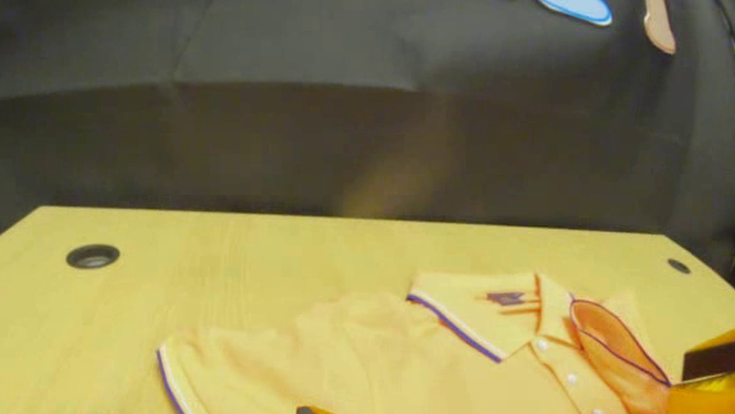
Farther one, point (12, 160) or point (27, 274)? Tell me briefly.
Point (12, 160) is deeper.

distance camera point (156, 121)
Tell me briefly.
It's about 475 millimeters away.

As seen in the photo, which lies farther from the camera: point (12, 400) or point (210, 113)? Tell me briefly.
Point (210, 113) is more distant.

How long would a straight line from point (27, 274) to point (535, 260) be? Tell me briefly.
It's about 608 millimeters.

How far into the scene is point (535, 260), counting from the camera? Tell me briefly.
Depth: 521 millimeters.

Point (156, 121) is how far from point (210, 113)? Tell me briefly.
I'd say 74 millimeters.

Depth estimate for point (407, 218), please. Tell me briefly.
I'd say 585 millimeters.

